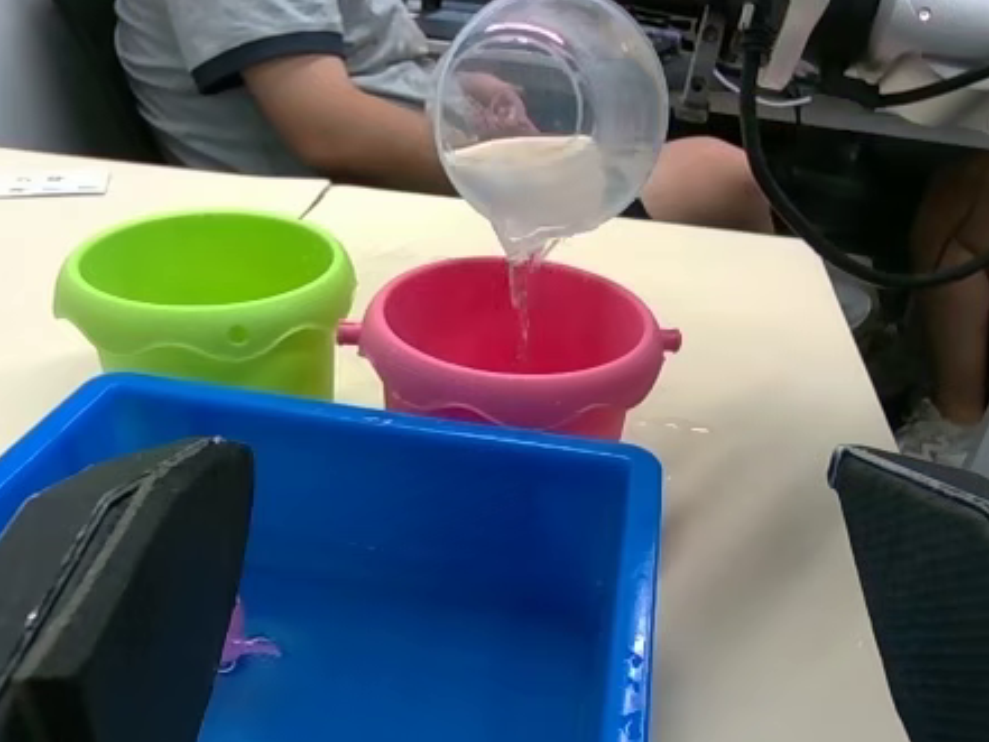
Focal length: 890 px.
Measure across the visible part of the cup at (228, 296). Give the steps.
Real size ≈ 11.1 cm
Opposite edges: (60, 274), (346, 313)
Apparent size = √((346 − 60)² + (313 − 274)²) = 289 px
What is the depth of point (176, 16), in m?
0.927
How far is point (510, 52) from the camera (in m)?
0.316
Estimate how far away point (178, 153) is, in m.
1.023
